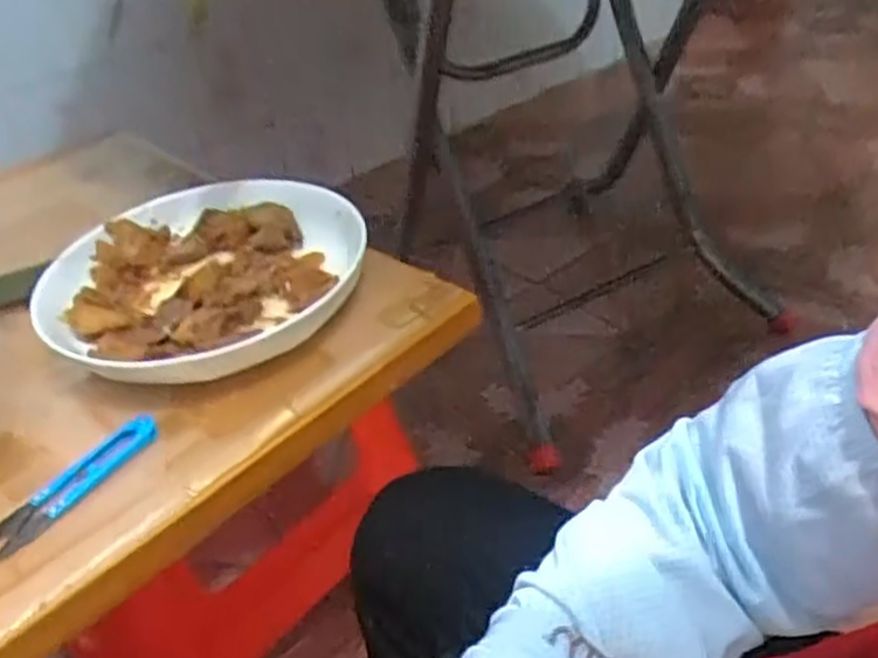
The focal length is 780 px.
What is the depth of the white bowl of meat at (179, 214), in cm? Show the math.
Edges: (37, 336), (367, 226)
True size ≈ 23.3 cm
Size in the image = √((367 − 37)² + (336 − 226)²) = 348 px
Distance = focal length × true size / size in the image = 780 × 23.3 / 348 = 52.2 cm
